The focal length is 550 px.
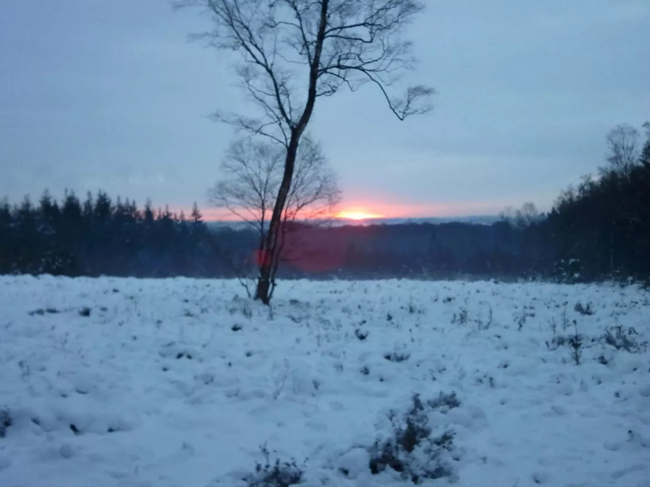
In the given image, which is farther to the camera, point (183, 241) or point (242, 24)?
point (183, 241)

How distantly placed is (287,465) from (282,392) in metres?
2.12

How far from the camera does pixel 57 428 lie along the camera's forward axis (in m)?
5.89

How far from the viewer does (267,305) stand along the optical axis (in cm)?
1369

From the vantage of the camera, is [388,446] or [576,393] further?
[576,393]

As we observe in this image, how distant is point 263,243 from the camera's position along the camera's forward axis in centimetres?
1457

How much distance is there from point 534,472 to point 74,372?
5.74 meters

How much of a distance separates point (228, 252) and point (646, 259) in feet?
73.0

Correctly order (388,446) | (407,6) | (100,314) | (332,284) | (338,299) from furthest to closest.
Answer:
(332,284) > (338,299) > (407,6) > (100,314) > (388,446)

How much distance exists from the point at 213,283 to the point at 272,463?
46.6 feet

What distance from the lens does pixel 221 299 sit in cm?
1448

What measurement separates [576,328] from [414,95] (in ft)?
22.2

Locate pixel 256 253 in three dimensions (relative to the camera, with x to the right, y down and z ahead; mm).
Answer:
(-1853, 264, 14843)

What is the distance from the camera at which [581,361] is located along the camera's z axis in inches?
357

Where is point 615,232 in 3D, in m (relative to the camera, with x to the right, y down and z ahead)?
(15.80, -0.61, 30.12)

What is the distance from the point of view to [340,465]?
18.0 ft

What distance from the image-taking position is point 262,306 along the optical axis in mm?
13337

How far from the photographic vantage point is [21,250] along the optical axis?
34.8 meters

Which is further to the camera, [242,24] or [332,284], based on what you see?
[332,284]

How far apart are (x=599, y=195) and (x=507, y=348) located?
85.5 feet

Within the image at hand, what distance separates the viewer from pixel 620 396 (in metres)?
7.51

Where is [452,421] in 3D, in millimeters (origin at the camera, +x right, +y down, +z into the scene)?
(1540, 2154, 6671)

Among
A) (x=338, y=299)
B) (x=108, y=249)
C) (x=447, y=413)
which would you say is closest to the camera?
(x=447, y=413)
